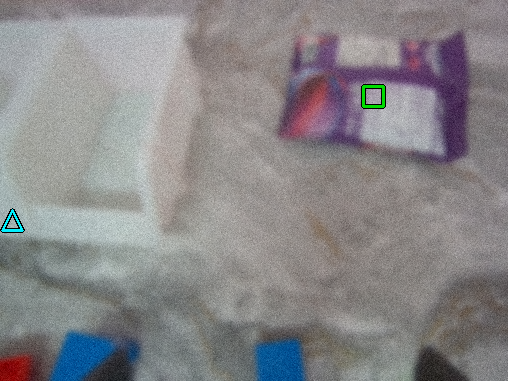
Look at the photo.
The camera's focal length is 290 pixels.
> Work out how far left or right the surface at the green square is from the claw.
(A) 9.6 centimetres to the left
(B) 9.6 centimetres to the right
(B)
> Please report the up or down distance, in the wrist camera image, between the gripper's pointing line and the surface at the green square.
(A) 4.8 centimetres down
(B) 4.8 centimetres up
(B)
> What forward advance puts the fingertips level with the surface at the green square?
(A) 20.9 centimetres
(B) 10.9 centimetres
(A)
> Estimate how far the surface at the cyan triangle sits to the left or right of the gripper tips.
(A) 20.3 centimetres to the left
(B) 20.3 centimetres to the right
(A)
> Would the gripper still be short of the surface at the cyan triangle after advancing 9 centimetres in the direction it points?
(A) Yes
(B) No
(A)
